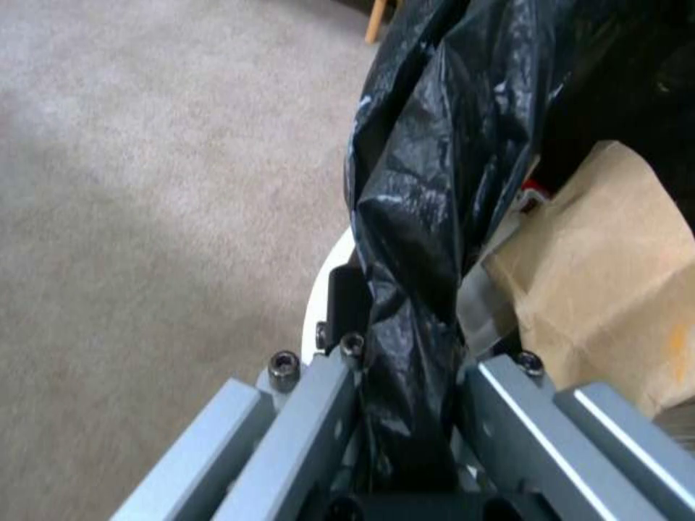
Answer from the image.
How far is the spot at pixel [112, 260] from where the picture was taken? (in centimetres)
61.8 cm
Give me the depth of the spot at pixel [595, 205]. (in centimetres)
13.4 cm
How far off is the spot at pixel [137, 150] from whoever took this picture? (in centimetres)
77.2 cm
